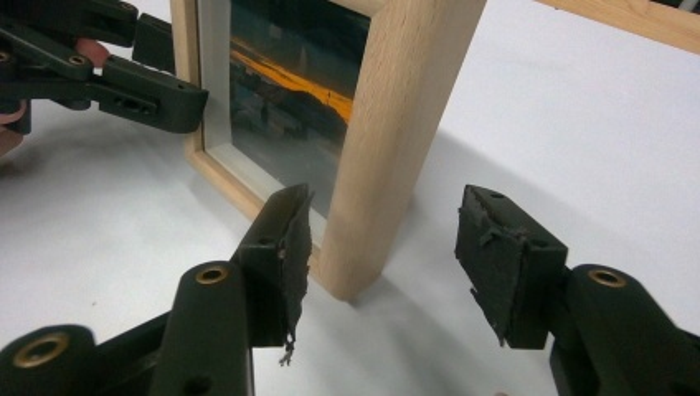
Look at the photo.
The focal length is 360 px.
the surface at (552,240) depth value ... 72 mm
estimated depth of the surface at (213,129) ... 181 mm
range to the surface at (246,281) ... 75 mm
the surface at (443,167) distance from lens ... 196 mm
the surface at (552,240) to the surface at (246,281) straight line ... 63 mm
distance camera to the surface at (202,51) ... 160 mm
